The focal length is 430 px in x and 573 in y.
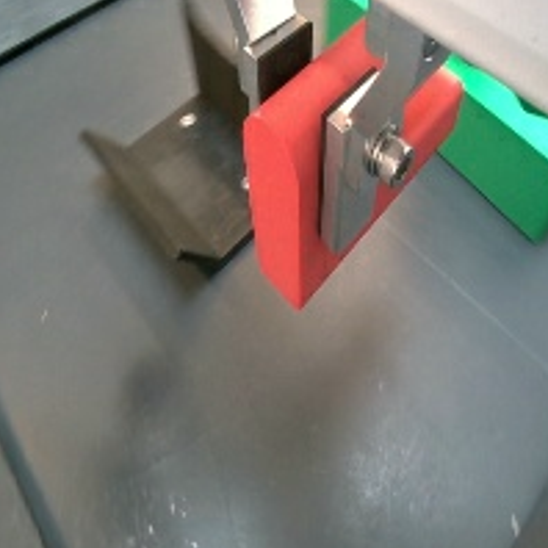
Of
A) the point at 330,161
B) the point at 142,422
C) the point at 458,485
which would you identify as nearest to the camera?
the point at 330,161

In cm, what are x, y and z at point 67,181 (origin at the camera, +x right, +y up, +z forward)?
(-16.1, 5.5, 34.2)

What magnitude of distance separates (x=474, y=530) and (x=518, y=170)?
0.566 feet

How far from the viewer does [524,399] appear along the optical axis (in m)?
0.241

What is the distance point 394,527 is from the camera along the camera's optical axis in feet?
0.712

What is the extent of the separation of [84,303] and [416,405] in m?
0.217

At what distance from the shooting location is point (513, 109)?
0.277 metres

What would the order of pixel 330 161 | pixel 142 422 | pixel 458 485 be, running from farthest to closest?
pixel 142 422 > pixel 458 485 > pixel 330 161

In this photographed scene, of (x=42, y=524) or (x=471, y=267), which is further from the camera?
(x=471, y=267)

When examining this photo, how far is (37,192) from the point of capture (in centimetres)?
33.9

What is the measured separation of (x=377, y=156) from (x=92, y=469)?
208 mm

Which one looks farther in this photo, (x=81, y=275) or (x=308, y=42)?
(x=81, y=275)

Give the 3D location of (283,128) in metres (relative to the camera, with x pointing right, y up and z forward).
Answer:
(0.003, 0.030, 0.119)

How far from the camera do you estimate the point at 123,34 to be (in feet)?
1.416

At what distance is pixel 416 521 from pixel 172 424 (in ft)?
0.452

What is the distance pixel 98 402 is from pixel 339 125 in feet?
0.682

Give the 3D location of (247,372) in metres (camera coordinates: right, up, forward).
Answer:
(-0.016, -0.044, 0.261)

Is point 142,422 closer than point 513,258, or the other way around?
point 142,422

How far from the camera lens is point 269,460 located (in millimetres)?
236

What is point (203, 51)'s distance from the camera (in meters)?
0.329

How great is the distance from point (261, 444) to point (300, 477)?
0.025m

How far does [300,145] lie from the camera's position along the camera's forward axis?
0.397 feet

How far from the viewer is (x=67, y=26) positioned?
44.3 centimetres
